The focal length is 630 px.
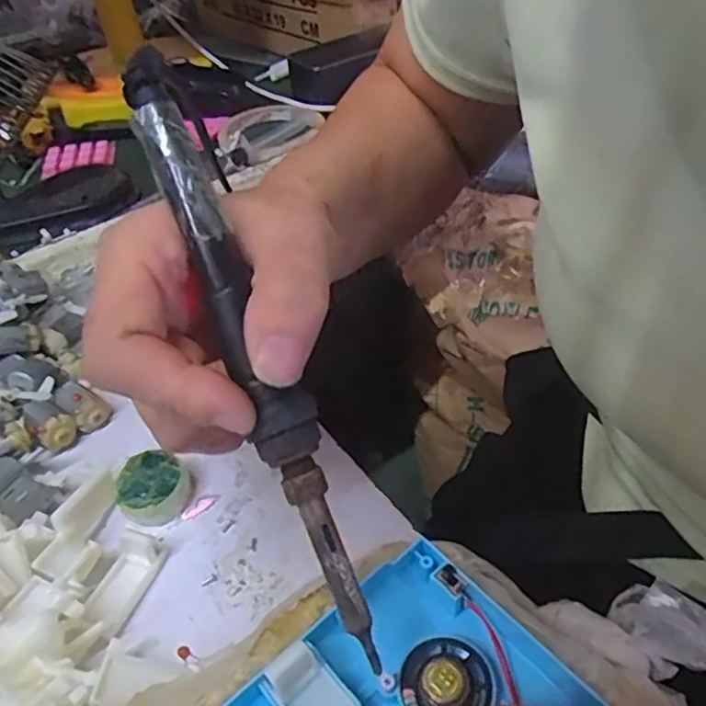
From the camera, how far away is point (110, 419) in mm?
339

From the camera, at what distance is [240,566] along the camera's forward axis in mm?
273

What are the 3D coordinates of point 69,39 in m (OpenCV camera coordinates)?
(-0.378, -0.418, 0.840)

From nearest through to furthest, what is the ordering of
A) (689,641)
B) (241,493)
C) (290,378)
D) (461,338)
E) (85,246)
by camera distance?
(290,378) < (689,641) < (241,493) < (85,246) < (461,338)

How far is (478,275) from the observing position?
81.6cm

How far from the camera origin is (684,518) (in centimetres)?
28.1

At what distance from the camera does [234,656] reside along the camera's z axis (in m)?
0.210

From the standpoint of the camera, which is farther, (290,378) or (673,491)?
(673,491)

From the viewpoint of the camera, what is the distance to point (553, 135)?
0.783ft

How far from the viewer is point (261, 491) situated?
303mm

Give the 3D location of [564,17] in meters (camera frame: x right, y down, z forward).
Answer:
(0.076, -0.120, 0.225)

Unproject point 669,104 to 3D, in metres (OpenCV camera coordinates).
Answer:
(0.096, -0.075, 0.191)

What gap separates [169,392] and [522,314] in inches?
30.92

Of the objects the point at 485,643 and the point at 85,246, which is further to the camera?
the point at 85,246

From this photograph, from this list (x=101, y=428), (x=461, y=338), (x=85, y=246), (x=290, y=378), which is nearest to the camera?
(x=290, y=378)

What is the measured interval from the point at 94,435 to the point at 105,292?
18.3 cm

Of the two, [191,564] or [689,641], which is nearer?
[689,641]

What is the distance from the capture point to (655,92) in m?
0.195

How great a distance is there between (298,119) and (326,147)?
286 mm

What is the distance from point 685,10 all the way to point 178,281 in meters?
0.167

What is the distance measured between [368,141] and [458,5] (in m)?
0.074

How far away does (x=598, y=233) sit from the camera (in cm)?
22.1
